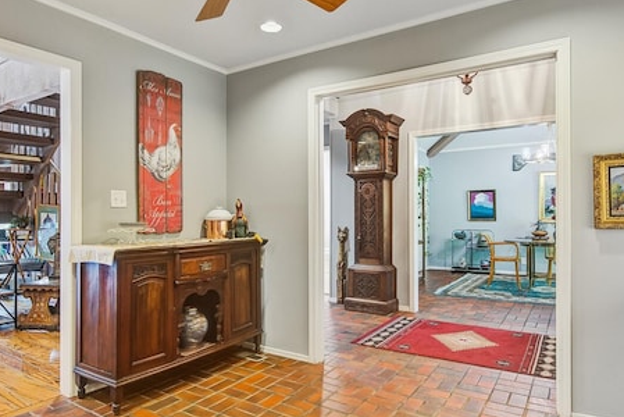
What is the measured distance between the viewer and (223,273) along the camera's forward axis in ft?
11.0

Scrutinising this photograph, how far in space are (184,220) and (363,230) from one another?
8.56 ft

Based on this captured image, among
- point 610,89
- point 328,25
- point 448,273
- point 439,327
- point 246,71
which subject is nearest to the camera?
point 610,89

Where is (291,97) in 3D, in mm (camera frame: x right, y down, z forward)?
(-187, -960, 3726)

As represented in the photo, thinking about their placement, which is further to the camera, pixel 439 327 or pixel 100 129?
pixel 439 327

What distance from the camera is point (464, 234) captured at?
9718mm

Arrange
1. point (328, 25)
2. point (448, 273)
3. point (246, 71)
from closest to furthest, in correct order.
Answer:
point (328, 25) → point (246, 71) → point (448, 273)

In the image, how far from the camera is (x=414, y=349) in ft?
13.1

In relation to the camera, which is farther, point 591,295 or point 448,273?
point 448,273

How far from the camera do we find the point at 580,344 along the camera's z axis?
105 inches

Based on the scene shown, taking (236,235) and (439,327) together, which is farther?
(439,327)

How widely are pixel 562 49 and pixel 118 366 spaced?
10.9 feet

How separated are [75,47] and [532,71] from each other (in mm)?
4782

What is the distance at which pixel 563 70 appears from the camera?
2690 mm

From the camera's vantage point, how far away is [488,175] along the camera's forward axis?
381 inches

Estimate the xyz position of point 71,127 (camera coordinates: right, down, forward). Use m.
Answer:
(-1.61, -0.55, 2.78)

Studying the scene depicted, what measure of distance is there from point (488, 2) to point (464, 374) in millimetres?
2691

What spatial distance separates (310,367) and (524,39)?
2.80 meters

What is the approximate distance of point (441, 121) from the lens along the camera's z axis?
5553mm

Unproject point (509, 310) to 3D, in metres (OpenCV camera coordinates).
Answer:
(2.53, 1.31, 5.73)

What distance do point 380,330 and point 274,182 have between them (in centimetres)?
204

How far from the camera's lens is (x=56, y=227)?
509 centimetres

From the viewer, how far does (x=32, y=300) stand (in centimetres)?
451
